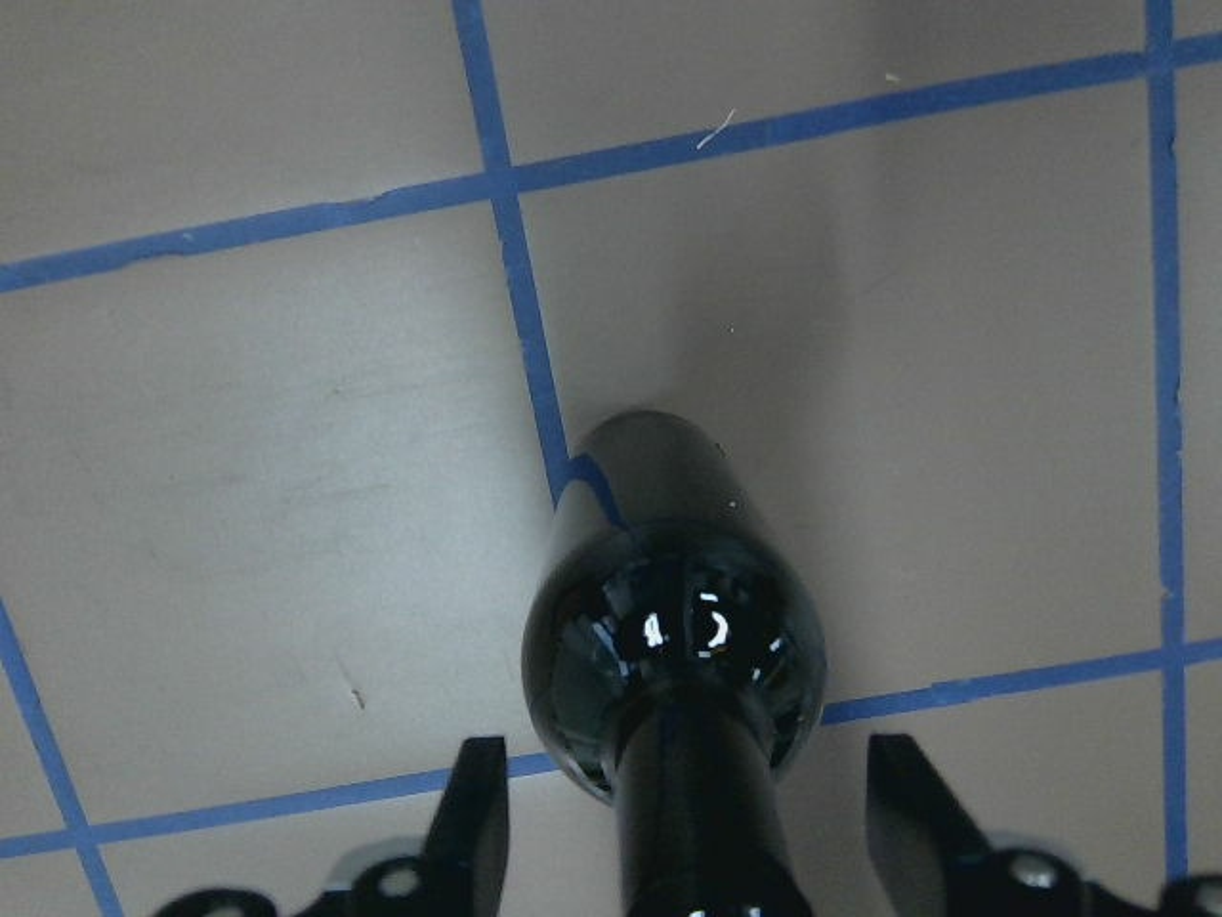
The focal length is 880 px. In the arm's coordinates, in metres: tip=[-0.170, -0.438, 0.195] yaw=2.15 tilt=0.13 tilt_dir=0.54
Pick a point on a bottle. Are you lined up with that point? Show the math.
Bottle: at (673, 648)
Where the gripper would land: (649, 491)
Offset right in the image: about -0.001 m
Offset up in the image: about 0.014 m, ignoring height (the point only appears below the landing spot because of the viewpoint)
Image right, in the arm's axes = (cos(yaw), sin(yaw)) = (cos(2.15), sin(2.15)) = (-0.547, 0.837)
Image up, in the arm's axes = (-sin(yaw), cos(yaw)) = (-0.837, -0.547)
Move = offset right * image right + offset up * image up = -0.001 * (-0.547, 0.837) + 0.014 * (-0.837, -0.547) = (-0.011, -0.008) m
Target = tip + move = (-0.170, -0.438) + (-0.011, -0.008) = (-0.181, -0.446) m
Length of the move = sqrt((-0.011)^2 + (-0.008)^2) = 0.014 m
Lined up (within 0.02 m)? 0.014 < 0.02, so yes
